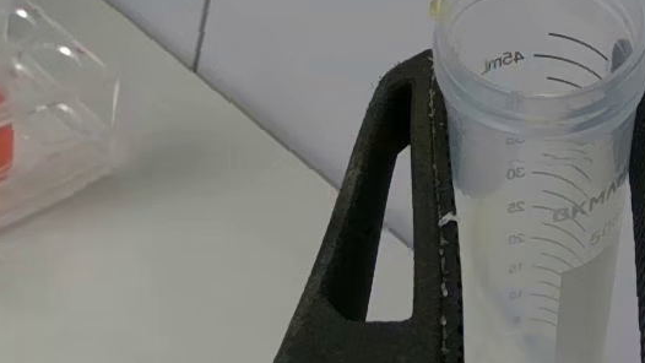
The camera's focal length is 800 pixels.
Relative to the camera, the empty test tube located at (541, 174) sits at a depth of 6 inches.
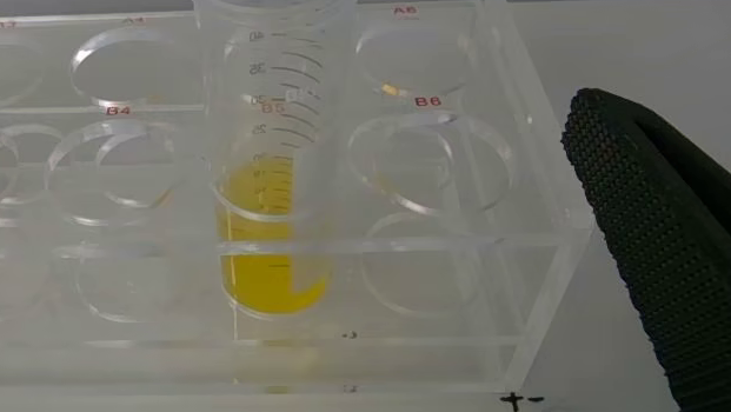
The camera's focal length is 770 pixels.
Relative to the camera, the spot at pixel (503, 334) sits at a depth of 8 inches.
